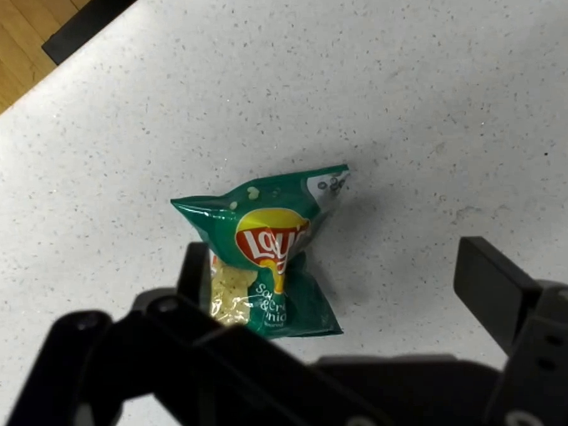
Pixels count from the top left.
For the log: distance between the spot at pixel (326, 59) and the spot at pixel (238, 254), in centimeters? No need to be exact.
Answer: 17
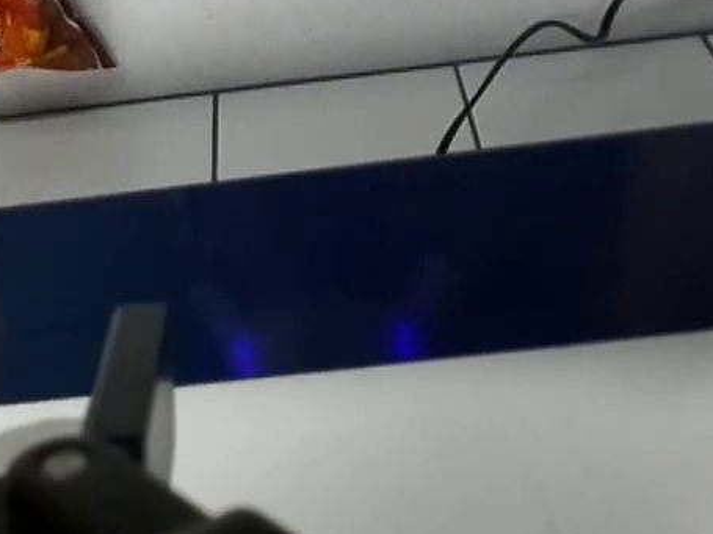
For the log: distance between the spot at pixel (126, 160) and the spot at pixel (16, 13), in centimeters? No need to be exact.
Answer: 13
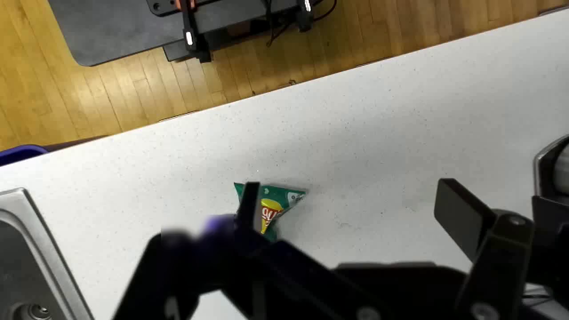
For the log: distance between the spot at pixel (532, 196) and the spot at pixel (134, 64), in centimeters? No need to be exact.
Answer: 136
